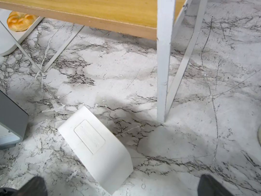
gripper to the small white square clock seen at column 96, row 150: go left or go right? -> left
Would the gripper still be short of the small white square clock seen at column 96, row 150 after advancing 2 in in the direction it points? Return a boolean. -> True
